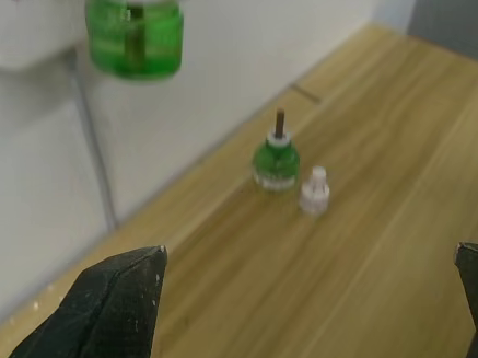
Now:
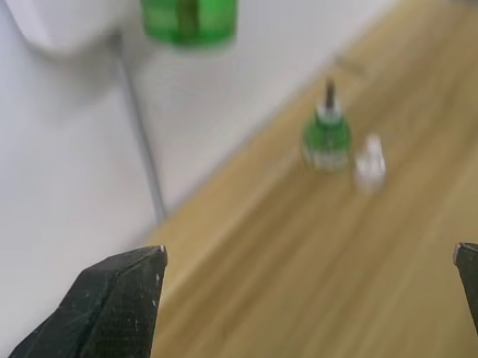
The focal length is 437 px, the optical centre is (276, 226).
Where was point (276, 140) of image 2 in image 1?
[229, 160]
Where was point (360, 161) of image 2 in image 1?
[305, 185]
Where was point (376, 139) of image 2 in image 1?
[324, 165]
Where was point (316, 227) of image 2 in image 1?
[260, 246]
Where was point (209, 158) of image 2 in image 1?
[162, 173]
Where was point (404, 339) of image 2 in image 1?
[333, 357]
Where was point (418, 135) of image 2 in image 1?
[363, 164]
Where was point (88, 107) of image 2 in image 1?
[38, 120]
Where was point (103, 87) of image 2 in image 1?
[55, 101]
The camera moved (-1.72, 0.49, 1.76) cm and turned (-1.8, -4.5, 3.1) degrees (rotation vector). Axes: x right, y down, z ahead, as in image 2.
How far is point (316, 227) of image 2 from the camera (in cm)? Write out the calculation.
In image 1: (260, 246)
Lens distortion: small
With the camera's turn undone = (260, 246) rotated by (1.8, 4.5, -3.1) degrees = (295, 232)
Disparity in x = 295 − 316 = -21 px
Pixels from centre = 295 − 276 = 19 px
Depth = (focal length × move right − pixels from centre × move ahead) ÷ disparity = (437 × (-1.72) − 19 × 1.76) ÷ (-21) = (-751.64 − 33.44) ÷ (-21) = -785.08 ÷ (-21) = 37.4 cm
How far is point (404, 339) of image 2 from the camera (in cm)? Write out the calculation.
In image 1: (333, 357)
Lens distortion: small
With the camera's turn undone = (333, 357) rotated by (1.8, 4.5, -3.1) degrees = (374, 340)
Disparity in x = 374 − 404 = -30 px
Pixels from centre = 374 − 276 = 98 px
Depth = (focal length × move right − pixels from centre × move ahead) ÷ disparity = (437 × (-1.72) − 98 × 1.76) ÷ (-30) = (-751.64 − 172.48) ÷ (-30) = -924.12 ÷ (-30) = 30.8 cm
